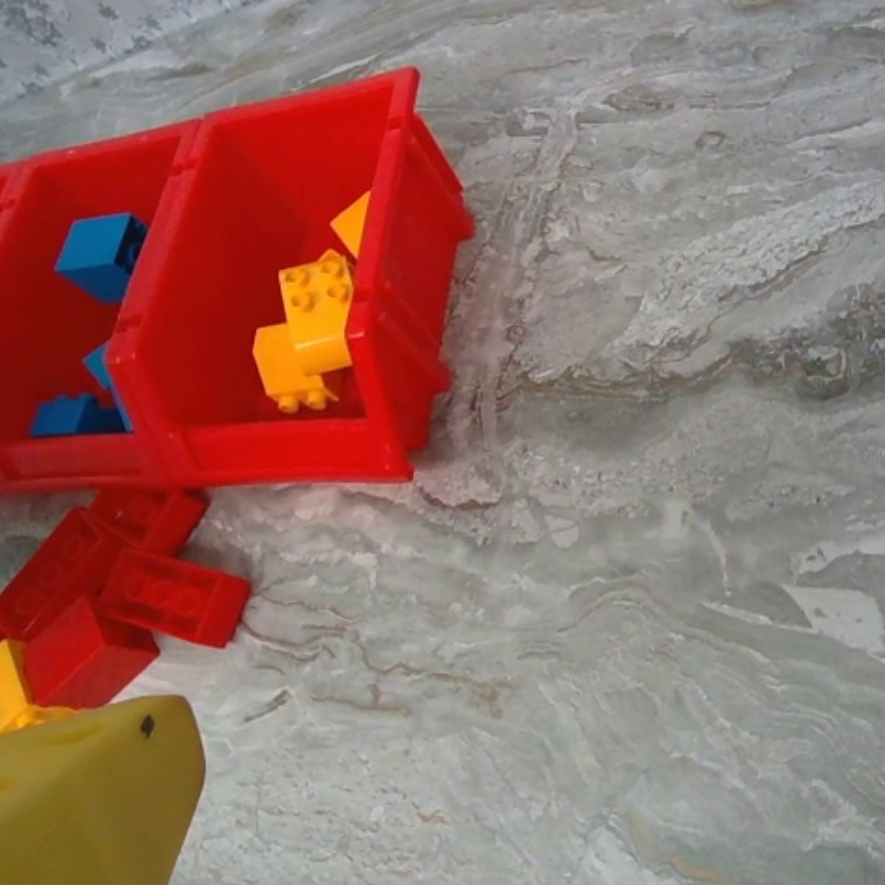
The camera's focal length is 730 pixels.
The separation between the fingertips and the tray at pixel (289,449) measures 0.25 meters.
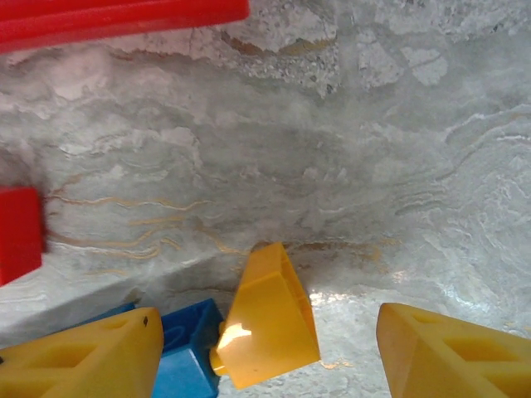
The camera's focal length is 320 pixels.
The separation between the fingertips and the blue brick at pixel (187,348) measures 0.03 meters.
